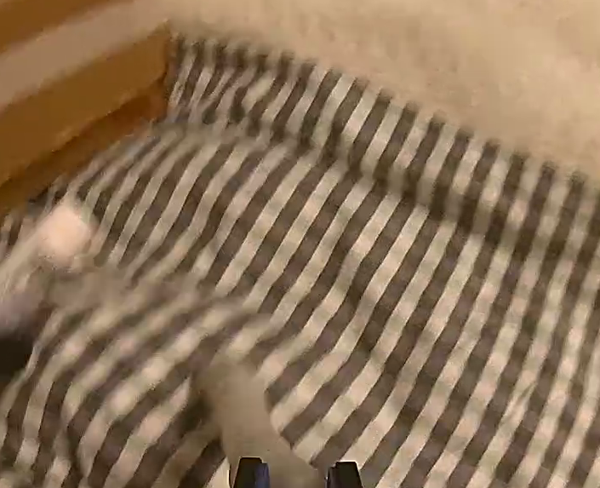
Taking depth into account, what's the distance between pixel (x=157, y=89) and pixel (x=97, y=441)? Tell me briefly. Around 9.3 inches, point to point.
Report the depth value at pixel (x=20, y=395). Answer in a sentence. The camera is 8.2 inches from pixel (x=20, y=395).
Depth to pixel (x=85, y=433), please. Answer in a sentence. Pixel (x=85, y=433) sits about 7.7 inches away.
Pixel (x=445, y=63) — depth? Tell me briefly. Maybe 12.8 inches.
Pixel (x=55, y=8) — depth? Tell me briefly. 9.2 inches or so.
Of pixel (x=97, y=441) and pixel (x=157, y=89), is the latter farther from the camera? Yes.
Tell me the distance from the viewpoint to pixel (x=382, y=141). Tell me briefly. Looks like 12.2 inches.
